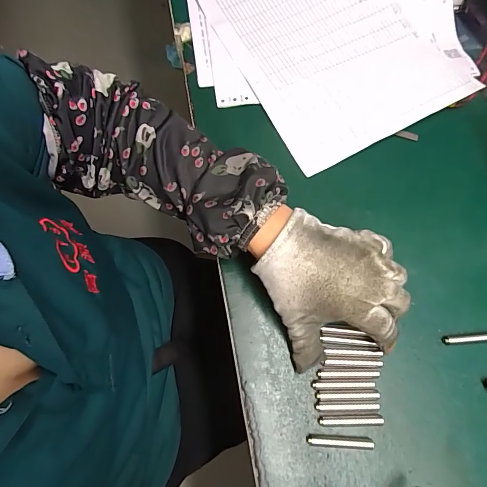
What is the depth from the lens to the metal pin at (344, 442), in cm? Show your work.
Edge pixels: (306, 439), (374, 443)
Actual span across the view ≈ 5.2 cm
Span in the image = √((374 - 306)² + (443 - 439)²) = 68 px
Focal length ≈ 370 px
Depth = focal length · actual span / span in the image = 370 · 5.2 / 68 = 28.3 cm
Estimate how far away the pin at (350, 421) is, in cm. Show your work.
Edge pixels: (317, 421), (384, 419)
Actual span across the view ≈ 5.1 cm
Span in the image = √((384 - 317)² + (421 - 419)²) = 67 px
Depth = focal length · actual span / span in the image = 370 · 5.1 / 67 = 28.2 cm
